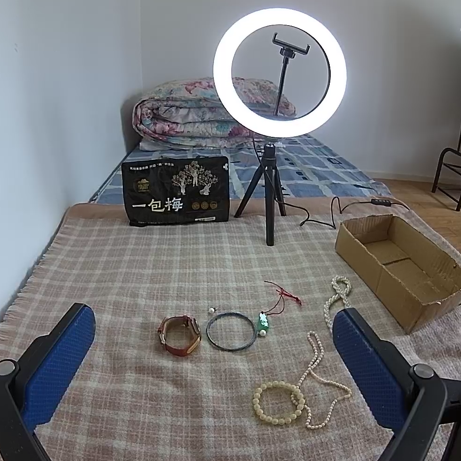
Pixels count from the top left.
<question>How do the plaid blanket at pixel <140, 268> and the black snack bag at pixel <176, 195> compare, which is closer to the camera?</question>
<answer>plaid blanket</answer>
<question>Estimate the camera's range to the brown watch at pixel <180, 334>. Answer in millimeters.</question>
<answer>381</answer>
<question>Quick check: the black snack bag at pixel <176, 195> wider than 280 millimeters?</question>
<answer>No</answer>
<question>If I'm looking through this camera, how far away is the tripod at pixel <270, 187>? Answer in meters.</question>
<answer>0.583</answer>
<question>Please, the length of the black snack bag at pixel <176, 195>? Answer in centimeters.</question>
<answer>23.6</answer>
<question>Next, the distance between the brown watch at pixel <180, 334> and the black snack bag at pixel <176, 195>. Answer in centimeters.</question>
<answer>33.3</answer>
